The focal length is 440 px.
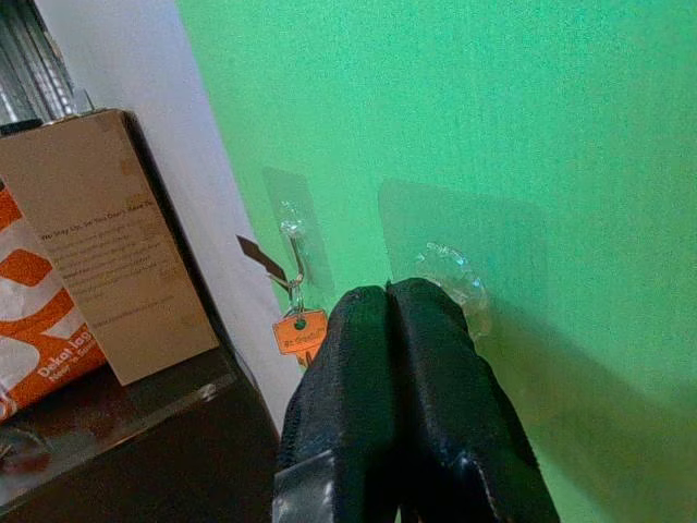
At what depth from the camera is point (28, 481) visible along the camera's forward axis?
23.61 inches

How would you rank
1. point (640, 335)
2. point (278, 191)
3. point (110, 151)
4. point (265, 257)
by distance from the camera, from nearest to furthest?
point (640, 335) < point (278, 191) < point (265, 257) < point (110, 151)

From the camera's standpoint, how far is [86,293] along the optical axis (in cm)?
66.7

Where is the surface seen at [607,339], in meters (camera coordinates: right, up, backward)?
(0.047, -0.015, -0.078)

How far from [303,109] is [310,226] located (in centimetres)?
5.4

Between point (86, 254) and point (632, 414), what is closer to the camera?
point (632, 414)

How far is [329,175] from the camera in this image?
5.93 inches

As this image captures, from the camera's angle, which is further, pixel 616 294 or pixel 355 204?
pixel 355 204

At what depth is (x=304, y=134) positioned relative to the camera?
15.5 centimetres

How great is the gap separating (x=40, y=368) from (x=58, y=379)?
0.111 ft

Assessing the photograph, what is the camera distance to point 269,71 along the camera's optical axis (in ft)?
0.527

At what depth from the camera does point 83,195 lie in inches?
24.51

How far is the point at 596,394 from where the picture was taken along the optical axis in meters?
0.085

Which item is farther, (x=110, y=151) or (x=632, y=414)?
(x=110, y=151)

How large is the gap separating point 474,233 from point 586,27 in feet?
0.151

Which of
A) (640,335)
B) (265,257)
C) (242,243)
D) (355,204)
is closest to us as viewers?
(640,335)

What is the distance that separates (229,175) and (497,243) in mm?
226

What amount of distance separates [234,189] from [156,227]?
0.442 metres

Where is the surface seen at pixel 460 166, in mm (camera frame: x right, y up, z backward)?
(25, 20, -94)

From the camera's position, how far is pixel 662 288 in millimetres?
66

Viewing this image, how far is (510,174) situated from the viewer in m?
0.083

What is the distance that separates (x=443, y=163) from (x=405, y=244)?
0.105 feet

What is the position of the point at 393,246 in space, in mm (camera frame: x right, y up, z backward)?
(14, 3, -131)
